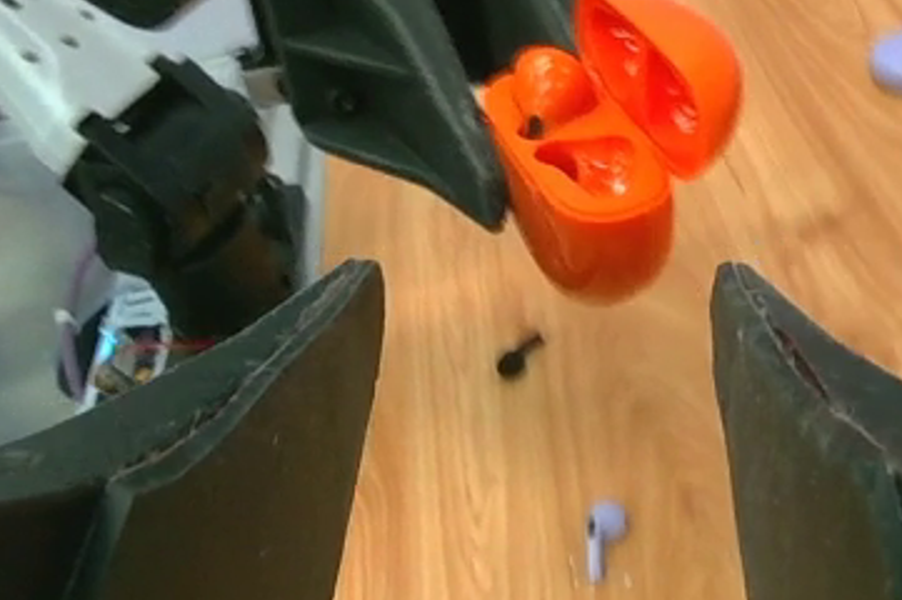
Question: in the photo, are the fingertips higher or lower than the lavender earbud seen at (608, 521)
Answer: higher

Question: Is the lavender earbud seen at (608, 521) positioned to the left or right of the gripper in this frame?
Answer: right

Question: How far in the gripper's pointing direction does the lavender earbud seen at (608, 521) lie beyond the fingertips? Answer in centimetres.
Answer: approx. 6.5 centimetres

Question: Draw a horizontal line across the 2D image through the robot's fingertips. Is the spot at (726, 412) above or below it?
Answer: below

